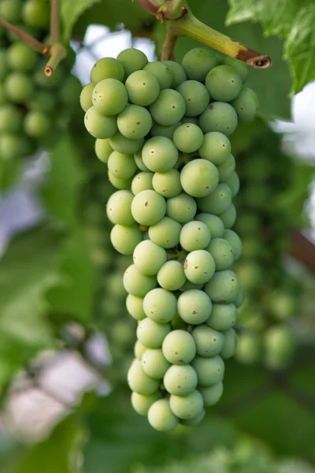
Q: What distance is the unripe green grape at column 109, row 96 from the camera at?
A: 38.2 centimeters
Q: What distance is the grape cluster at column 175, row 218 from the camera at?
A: 39.7 centimeters
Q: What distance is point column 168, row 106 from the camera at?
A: 38.8 centimeters
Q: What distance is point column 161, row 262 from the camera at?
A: 39.7 centimeters
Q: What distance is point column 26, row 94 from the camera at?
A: 52.6 centimeters
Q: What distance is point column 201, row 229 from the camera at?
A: 39.1 centimeters
